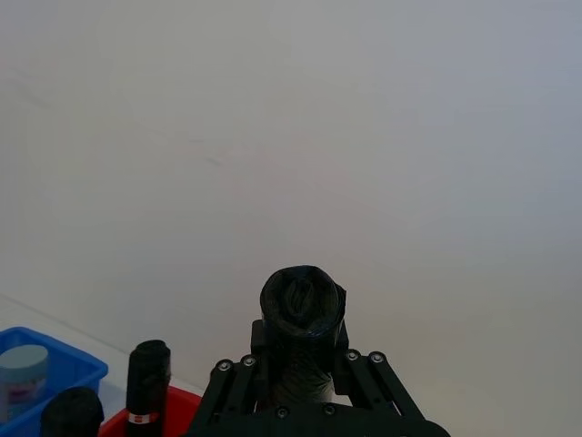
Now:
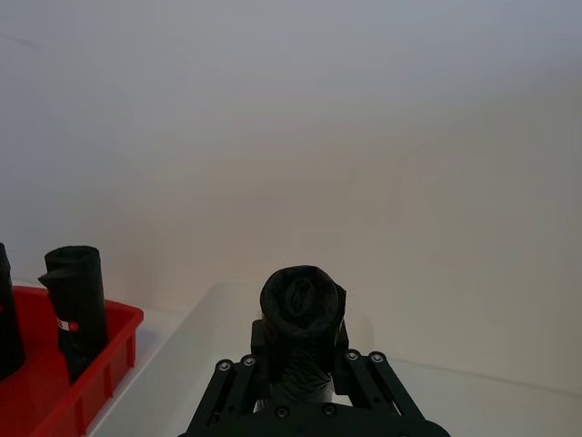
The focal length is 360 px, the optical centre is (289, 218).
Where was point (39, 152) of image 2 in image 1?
[200, 252]
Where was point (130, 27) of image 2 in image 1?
[306, 149]
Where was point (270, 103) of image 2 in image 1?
[443, 229]
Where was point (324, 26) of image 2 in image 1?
[514, 157]
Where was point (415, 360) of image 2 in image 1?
out of view
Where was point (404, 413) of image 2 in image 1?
on the gripper
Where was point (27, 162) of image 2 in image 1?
[188, 260]
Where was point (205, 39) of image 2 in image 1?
[379, 163]
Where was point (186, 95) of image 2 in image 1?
[352, 213]
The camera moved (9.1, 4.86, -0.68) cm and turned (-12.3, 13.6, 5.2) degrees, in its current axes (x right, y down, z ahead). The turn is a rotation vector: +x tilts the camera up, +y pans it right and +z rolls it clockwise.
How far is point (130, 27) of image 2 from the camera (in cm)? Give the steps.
In image 1: (306, 149)
Lens distortion: small
With the camera's turn undone = (306, 149) rotated by (12.3, -13.6, -5.2) degrees = (207, 64)
Parallax in x = 207 − 130 = 77 px
Pixels from centre = 207 − 289 = -82 px
Depth = (focal length × move right − pixels from centre × move ahead) / parallax = (360 × 9.1 − (-82) × (-0.68)) / 77 = (3276 − 55.76) / 77 = 3220.24 / 77 = 41.8 cm
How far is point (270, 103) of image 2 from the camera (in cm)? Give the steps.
In image 1: (443, 229)
Lens distortion: small
With the camera's turn undone = (443, 229) rotated by (12.3, -13.6, -5.2) degrees = (348, 143)
Parallax in x = 348 − 270 = 78 px
Pixels from centre = 348 − 289 = 59 px
Depth = (focal length × move right − pixels from centre × move ahead) / parallax = (360 × 9.1 − 59 × (-0.68)) / 78 = (3276 − (-40.12)) / 78 = 3316.12 / 78 = 42.5 cm
